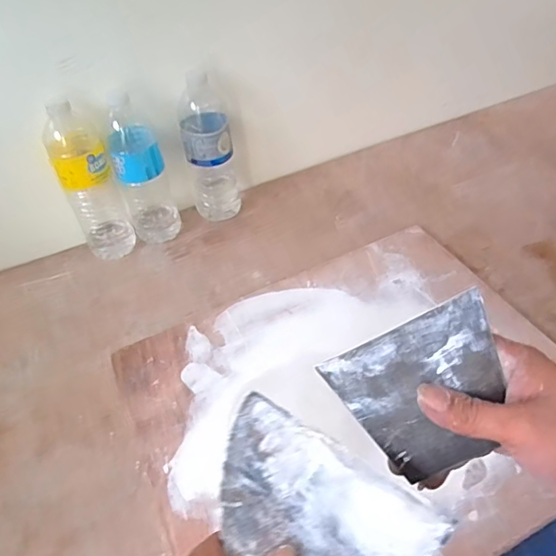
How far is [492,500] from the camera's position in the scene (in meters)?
0.503

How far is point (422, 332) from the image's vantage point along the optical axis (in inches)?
12.63

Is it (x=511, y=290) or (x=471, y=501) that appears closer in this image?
(x=471, y=501)

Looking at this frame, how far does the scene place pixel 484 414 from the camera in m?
0.296

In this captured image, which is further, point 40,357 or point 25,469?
point 40,357

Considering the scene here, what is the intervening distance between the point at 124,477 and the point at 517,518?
40.8 centimetres

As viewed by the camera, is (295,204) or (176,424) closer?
(176,424)

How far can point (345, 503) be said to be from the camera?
0.302m

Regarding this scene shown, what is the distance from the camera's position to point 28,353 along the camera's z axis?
712 millimetres

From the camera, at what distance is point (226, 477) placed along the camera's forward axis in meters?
0.299

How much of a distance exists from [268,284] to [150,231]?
0.762 feet

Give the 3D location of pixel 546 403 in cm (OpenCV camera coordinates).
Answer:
(14.9, 6.9, 28.5)

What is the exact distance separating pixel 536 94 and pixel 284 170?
0.551 meters

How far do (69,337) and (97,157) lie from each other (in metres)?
0.257

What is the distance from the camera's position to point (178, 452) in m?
0.574

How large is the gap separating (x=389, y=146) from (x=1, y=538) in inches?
33.86

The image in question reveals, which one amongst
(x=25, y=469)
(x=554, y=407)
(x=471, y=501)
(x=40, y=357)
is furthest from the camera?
(x=40, y=357)

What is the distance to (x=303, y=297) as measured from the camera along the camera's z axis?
71.8 centimetres

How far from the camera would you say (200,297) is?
759 millimetres

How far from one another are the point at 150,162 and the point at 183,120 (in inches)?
3.67

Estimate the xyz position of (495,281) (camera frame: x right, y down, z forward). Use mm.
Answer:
(311, 4, 736)

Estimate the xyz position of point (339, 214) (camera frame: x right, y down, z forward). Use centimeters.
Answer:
(10.5, -10.8, 87.2)

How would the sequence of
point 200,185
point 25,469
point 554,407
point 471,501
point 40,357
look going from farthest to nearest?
1. point 200,185
2. point 40,357
3. point 25,469
4. point 471,501
5. point 554,407
